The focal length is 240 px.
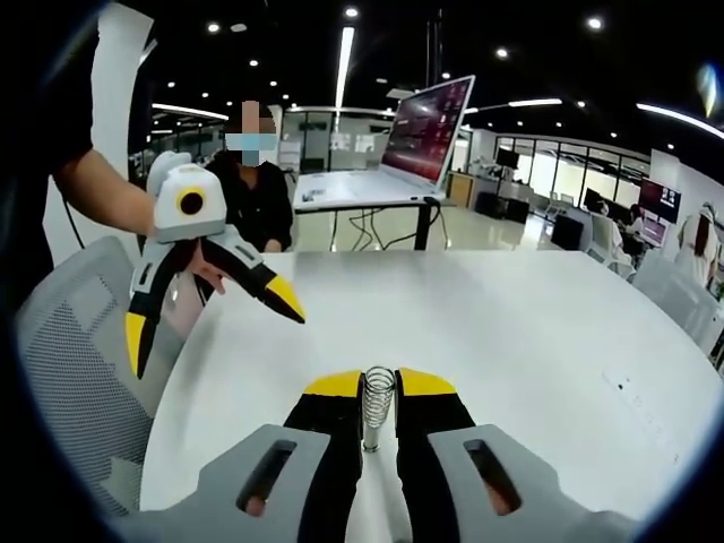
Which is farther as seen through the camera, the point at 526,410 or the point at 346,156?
the point at 346,156

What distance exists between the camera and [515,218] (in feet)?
14.349

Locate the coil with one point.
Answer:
(379, 401)

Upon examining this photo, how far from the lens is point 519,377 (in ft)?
0.759

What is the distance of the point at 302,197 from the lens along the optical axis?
0.380 metres

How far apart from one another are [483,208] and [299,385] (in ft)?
16.821

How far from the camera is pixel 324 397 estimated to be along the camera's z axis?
81 millimetres

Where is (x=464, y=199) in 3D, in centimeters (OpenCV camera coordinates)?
(192.8, -138.9, 463.9)

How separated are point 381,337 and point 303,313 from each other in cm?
12.7

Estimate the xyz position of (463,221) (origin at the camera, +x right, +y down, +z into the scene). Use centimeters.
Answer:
(160.0, -78.9, 396.6)

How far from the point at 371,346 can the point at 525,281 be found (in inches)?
15.69

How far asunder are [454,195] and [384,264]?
191.35 inches

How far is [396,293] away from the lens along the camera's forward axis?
1.289ft

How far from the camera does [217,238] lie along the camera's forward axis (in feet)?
0.672

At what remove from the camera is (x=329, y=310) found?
1.116 ft

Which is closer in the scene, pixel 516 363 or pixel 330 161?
pixel 516 363

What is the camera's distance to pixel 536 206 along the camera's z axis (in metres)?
4.538

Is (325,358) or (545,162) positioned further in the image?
(545,162)
